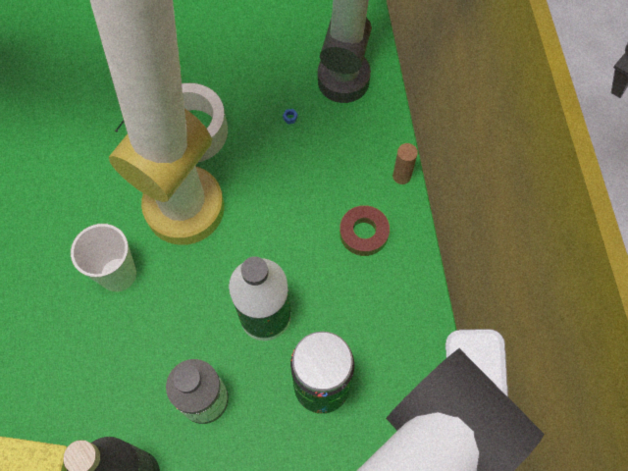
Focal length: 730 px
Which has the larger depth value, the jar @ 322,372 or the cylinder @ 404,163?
Of the jar @ 322,372 and the cylinder @ 404,163, the one farther from the camera is the cylinder.

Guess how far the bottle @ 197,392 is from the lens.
The camera is separated from the bottle @ 197,392 by 82.1 cm.

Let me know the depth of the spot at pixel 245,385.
From the viewpoint of this photo, the spot at pixel 245,385 is 94.4 cm away.

